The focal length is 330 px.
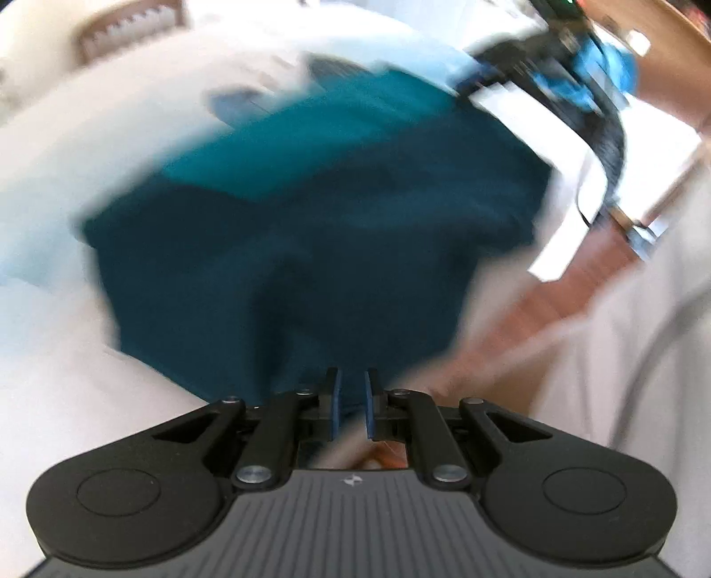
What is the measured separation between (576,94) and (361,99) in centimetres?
24.5

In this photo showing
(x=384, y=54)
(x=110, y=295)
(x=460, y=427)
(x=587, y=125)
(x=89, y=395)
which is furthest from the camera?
(x=587, y=125)

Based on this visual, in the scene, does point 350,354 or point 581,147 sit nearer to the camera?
point 350,354

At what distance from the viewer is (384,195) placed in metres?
0.259

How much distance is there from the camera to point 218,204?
0.759 feet

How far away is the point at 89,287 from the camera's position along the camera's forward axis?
7.35 inches

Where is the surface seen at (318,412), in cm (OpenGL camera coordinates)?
(-1.1, -3.4, -9.4)

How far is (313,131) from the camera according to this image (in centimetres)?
29.0

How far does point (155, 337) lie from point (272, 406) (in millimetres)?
137

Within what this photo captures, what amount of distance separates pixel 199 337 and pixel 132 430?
0.242 feet

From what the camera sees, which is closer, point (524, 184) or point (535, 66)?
point (535, 66)

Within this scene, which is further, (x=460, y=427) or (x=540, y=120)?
(x=540, y=120)

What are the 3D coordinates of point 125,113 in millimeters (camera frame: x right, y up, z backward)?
(-274, 220, -283)

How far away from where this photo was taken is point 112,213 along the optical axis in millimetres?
213

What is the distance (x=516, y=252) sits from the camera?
281mm

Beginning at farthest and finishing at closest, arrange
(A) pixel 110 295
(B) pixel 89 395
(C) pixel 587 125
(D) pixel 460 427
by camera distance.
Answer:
(C) pixel 587 125
(A) pixel 110 295
(B) pixel 89 395
(D) pixel 460 427

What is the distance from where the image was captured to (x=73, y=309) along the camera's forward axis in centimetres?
17.7

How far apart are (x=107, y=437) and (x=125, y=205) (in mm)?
179

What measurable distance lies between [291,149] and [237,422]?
0.833 feet

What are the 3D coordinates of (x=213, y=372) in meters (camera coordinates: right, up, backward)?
(-0.080, -0.043, -0.174)

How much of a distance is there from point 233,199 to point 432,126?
0.763ft

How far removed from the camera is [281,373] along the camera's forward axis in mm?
182

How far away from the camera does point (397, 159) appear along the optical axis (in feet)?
0.941
